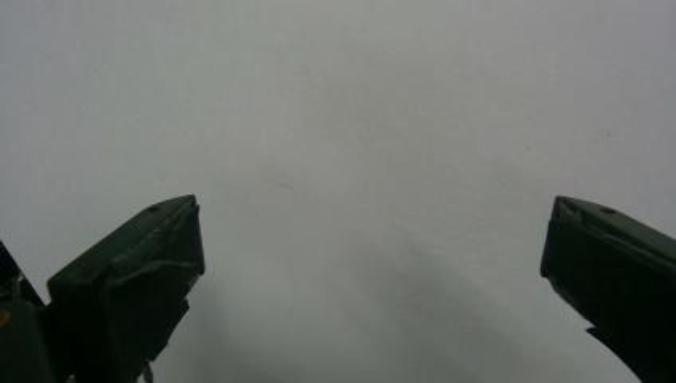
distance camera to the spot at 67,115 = 17.5cm
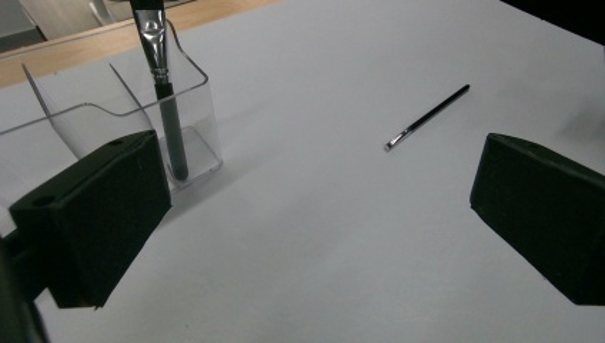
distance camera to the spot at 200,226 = 22.7cm
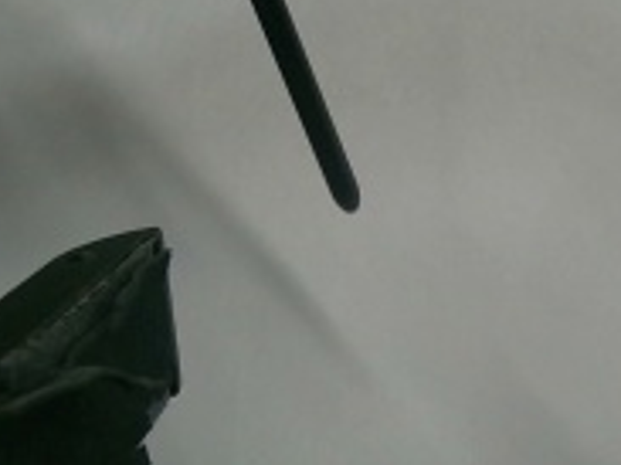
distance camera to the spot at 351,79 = 26.6cm
